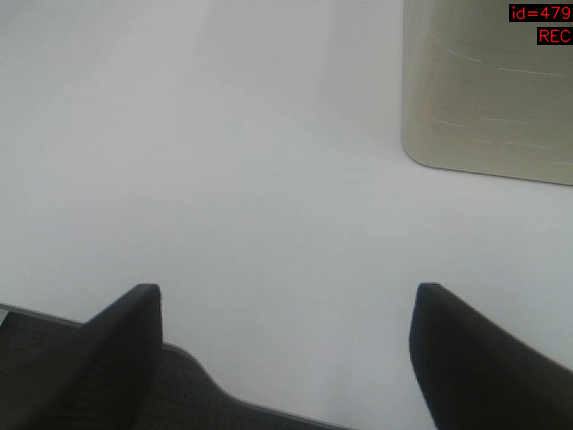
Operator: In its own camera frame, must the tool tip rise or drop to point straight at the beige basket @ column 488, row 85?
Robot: Direction: up.
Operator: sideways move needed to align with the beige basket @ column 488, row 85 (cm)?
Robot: 15.1 centimetres right, more or less.
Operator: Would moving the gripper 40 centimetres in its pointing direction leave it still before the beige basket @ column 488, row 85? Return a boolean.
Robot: False
